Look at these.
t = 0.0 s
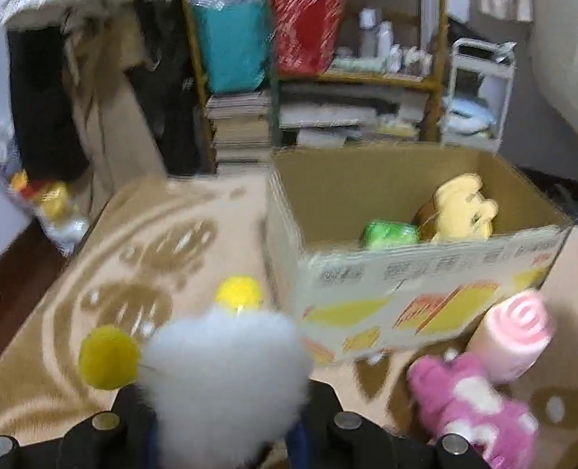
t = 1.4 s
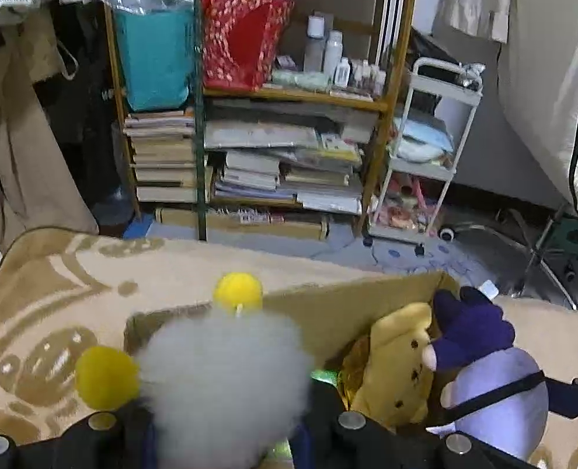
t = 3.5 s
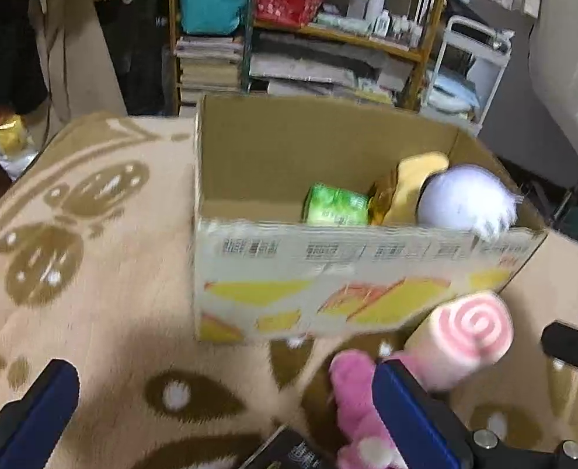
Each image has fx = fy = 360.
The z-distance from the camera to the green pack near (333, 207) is 301 millimetres.
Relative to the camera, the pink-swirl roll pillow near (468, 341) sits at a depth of 215 millimetres.
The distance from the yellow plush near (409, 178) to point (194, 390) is 245 millimetres.
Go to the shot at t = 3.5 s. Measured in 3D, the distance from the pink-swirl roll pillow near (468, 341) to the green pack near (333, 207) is 153 millimetres.
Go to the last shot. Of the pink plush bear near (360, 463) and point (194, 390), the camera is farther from point (194, 390).
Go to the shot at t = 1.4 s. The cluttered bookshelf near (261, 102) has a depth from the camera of 881 millimetres.
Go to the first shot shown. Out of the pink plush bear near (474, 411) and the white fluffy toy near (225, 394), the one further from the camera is the pink plush bear.
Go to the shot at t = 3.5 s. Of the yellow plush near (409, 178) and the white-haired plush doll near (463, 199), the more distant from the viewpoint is the yellow plush.
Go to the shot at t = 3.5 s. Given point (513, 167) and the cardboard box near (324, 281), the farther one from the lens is point (513, 167).
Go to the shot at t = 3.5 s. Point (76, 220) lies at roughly 296 millimetres from the camera.
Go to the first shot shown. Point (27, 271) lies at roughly 977 millimetres from the camera.
